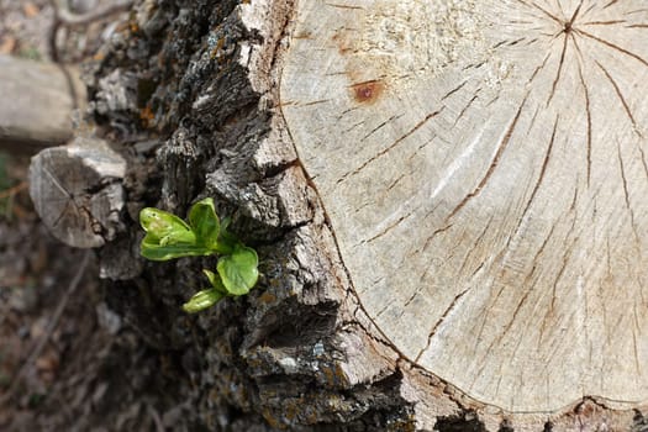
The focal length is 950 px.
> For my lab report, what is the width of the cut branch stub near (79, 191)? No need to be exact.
2 in
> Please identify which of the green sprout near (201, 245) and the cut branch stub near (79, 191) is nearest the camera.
the green sprout
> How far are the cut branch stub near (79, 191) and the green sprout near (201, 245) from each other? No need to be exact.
4 in
